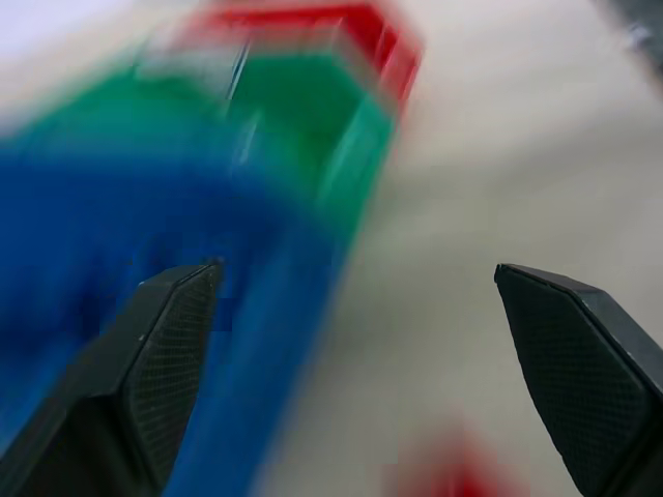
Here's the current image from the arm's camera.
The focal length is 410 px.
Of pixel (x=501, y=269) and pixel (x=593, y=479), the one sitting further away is pixel (x=501, y=269).
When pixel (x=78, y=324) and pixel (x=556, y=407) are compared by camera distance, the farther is pixel (x=78, y=324).
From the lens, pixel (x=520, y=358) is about 90 mm away.
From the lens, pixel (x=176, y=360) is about 71 mm away.
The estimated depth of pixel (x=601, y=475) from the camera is 63 mm.
